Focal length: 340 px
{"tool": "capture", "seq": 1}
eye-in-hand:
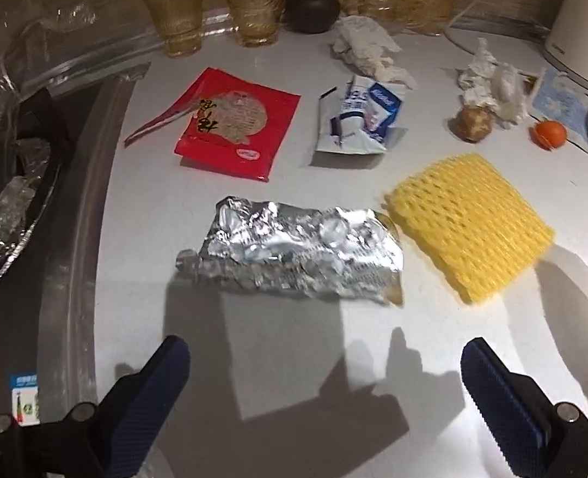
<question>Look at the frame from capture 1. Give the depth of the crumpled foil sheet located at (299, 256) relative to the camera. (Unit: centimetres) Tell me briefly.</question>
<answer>Around 19.5 centimeters.</answer>
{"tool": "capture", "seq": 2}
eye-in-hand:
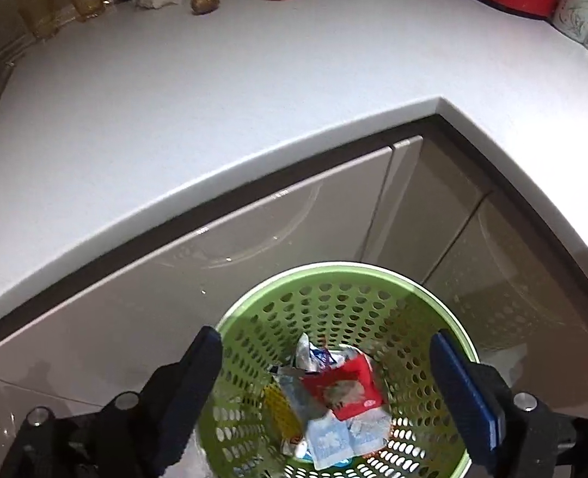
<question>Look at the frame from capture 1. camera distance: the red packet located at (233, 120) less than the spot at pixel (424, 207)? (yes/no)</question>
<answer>No</answer>
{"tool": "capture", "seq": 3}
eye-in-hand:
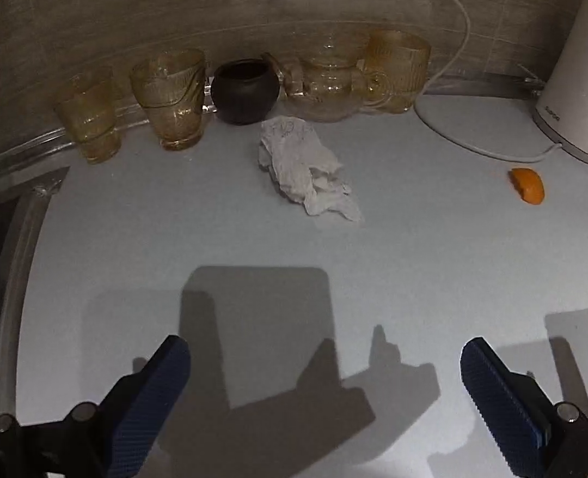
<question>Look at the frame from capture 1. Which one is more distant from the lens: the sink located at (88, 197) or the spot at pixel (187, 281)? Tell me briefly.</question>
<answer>Probably the sink located at (88, 197).</answer>
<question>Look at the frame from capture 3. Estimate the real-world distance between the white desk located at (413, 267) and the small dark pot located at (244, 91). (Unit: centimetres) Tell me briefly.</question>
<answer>~22.8 centimeters</answer>
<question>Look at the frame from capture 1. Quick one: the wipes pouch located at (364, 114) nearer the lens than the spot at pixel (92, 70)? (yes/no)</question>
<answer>Yes</answer>
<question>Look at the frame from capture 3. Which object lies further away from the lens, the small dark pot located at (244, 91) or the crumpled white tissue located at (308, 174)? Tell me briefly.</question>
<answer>The small dark pot, it's more distant.</answer>
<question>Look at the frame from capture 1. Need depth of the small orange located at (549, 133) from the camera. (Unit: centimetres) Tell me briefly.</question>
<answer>I'd say 24.7 centimeters.</answer>
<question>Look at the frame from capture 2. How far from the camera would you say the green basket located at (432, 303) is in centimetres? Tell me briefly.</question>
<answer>29.7 centimeters.</answer>
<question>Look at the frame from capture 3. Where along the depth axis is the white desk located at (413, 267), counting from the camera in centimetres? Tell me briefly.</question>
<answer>I'd estimate 23.2 centimeters.</answer>
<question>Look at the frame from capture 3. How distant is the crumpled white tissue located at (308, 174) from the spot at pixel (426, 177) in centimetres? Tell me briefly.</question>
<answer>~12.6 centimeters</answer>
